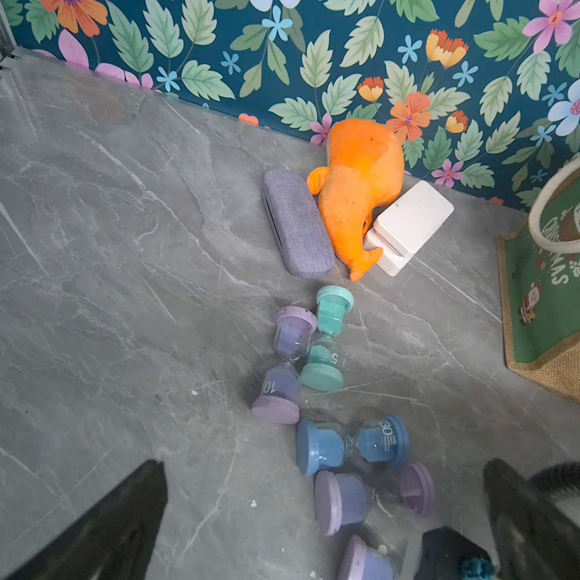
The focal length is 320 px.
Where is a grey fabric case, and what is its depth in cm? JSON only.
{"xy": [301, 236], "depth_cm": 38.2}
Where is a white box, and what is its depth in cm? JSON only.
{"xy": [420, 210], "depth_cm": 45.3}
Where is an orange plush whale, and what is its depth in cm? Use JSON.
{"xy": [359, 184], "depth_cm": 41.9}
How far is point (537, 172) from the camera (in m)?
0.601
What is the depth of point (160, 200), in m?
0.389
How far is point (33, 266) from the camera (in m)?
0.307
